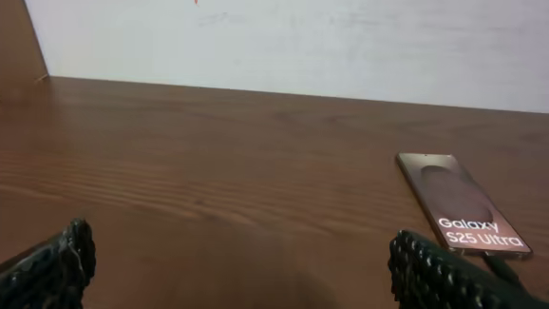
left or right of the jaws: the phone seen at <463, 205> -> Right
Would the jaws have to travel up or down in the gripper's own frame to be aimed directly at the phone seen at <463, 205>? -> Down
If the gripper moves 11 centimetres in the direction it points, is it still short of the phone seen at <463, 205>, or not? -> Yes
